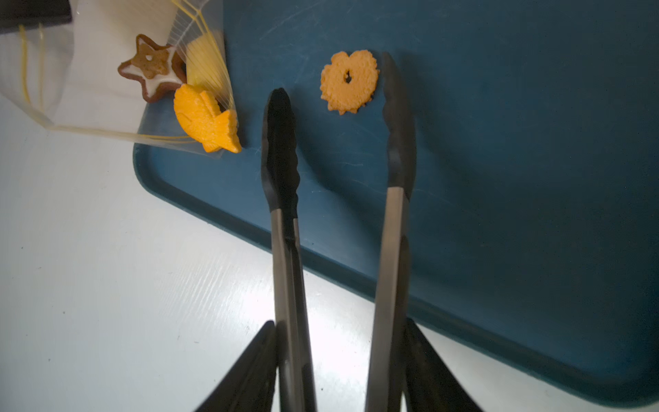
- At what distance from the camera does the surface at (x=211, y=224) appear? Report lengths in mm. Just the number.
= 184
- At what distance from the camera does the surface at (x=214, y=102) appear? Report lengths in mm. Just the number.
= 179
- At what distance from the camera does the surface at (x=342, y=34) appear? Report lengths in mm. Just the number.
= 172
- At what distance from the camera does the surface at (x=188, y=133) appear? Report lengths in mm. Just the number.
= 185
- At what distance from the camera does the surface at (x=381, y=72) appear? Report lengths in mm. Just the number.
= 161
